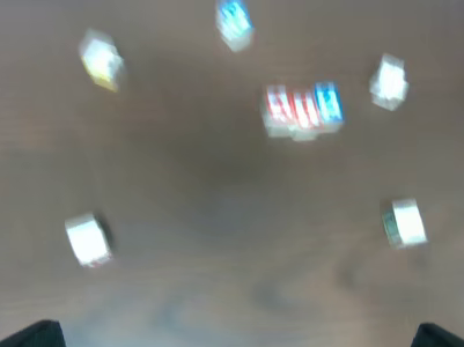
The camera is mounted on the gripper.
Input: Check the length of the cube seen at (86, 235).
Output: 57 mm
Input: Determine the physical width of the cube seen at (86, 235).
Output: 33 mm
Input: If I'm looking through this camera, how far away is the cube seen at (86, 235)?
Output: 373 mm
